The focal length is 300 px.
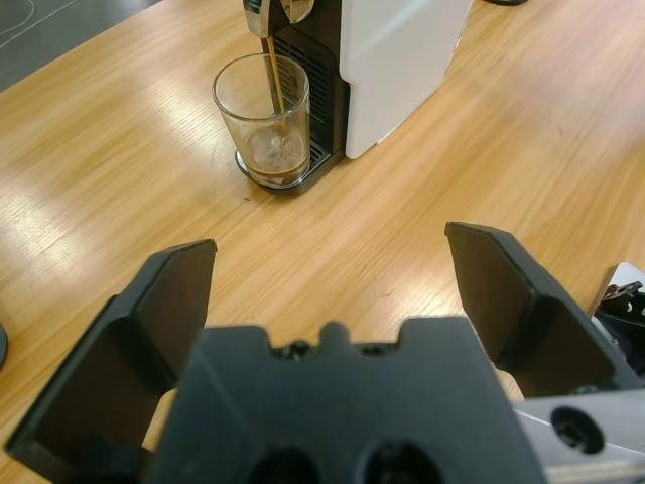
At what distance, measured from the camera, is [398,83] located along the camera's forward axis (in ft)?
0.950

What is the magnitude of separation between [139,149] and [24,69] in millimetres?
1994

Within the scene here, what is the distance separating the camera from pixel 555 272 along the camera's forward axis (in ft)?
0.951

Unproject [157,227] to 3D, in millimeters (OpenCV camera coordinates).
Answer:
(-173, -35, 302)

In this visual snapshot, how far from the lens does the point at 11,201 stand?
0.310m

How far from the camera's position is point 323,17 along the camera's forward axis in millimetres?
198

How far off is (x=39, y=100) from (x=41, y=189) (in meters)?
0.147

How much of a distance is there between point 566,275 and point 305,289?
254 millimetres

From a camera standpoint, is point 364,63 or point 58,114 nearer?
point 364,63

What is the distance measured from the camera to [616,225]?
312 millimetres

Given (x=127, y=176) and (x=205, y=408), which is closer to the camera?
(x=205, y=408)

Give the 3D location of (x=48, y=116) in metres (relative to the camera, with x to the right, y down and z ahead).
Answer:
(-0.343, -0.177, 0.355)

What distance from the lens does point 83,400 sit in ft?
0.199

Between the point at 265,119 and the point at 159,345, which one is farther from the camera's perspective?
the point at 265,119

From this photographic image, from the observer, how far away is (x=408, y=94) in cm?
32.2

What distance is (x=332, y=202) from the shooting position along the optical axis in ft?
1.038

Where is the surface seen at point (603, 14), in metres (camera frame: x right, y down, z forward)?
(0.458, -0.412, 0.467)

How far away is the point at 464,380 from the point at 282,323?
0.231 m

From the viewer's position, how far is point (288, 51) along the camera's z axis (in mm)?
247

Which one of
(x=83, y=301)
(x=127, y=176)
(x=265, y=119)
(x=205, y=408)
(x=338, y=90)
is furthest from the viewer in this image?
(x=127, y=176)

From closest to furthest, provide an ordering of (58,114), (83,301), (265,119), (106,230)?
(265,119) < (83,301) < (106,230) < (58,114)

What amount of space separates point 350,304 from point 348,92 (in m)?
0.182

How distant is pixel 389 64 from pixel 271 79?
102 mm
